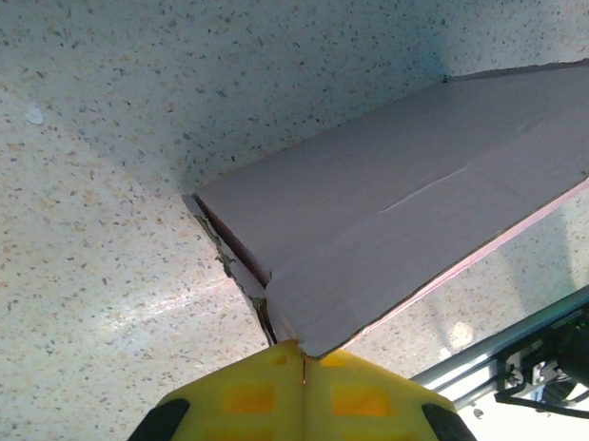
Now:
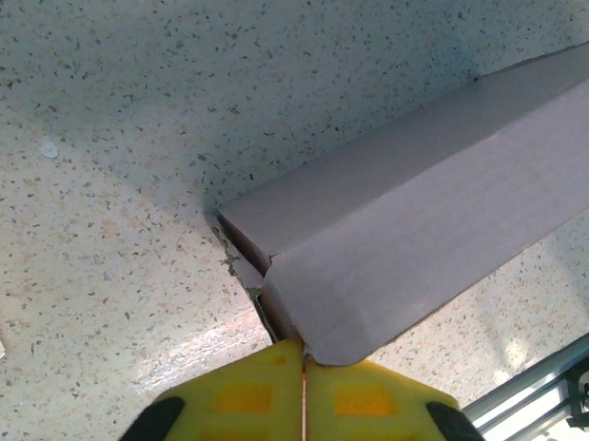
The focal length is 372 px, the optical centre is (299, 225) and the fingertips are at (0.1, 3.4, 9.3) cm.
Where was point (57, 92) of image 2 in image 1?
[46, 59]
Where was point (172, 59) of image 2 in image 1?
[165, 37]
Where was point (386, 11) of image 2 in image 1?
[375, 11]
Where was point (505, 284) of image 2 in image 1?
[455, 275]
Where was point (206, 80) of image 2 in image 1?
[196, 61]
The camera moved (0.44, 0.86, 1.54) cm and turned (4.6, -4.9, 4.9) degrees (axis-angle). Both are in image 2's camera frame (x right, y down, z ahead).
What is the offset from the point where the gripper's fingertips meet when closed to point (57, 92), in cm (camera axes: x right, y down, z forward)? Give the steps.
In image 1: (46, 59)
Lens distortion: small
With the camera's turn undone = (46, 59) rotated by (-4.6, 4.9, -4.9) degrees = (86, 120)
Parallax in x = 86 - 57 = 29 px
Pixels from centre = 86 - 299 = -213 px
Depth = (focal length * move right - pixels from centre * move ahead) / parallax = (372 * 0.44 - (-213) * 1.54) / 29 = (163.68 - (-328.02)) / 29 = 491.7 / 29 = 17.0 cm
Right of the camera ≈ -11.2 cm
Down from the camera ≈ -6.2 cm
From the fingertips = (right, down, depth) - fingertips = (-11.2, -6.2, 17.0) - (0.1, 3.4, 9.3) = (-11.3, -9.6, 7.7) cm
Between the fingers? no
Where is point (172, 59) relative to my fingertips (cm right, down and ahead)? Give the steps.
In image 1: (165, 37)
Lens distortion: small
With the camera's turn undone = (165, 37) rotated by (-4.6, 4.9, -4.9) degrees = (191, 87)
Parallax in y = 87 - 59 = 28 px
Pixels from centre = 87 - 225 = -138 px
Depth = (focal length * move down - pixels from centre * move ahead) / parallax = (372 * 0.86 - (-138) * 1.54) / 28 = (319.92 - (-212.52)) / 28 = 532.44 / 28 = 19.0 cm
Right of the camera ≈ -6.6 cm
Down from the camera ≈ -8.6 cm
From the fingertips = (right, down, depth) - fingertips = (-6.6, -8.6, 19.0) - (0.1, 3.4, 9.3) = (-6.7, -12.0, 9.7) cm
Between the fingers? no
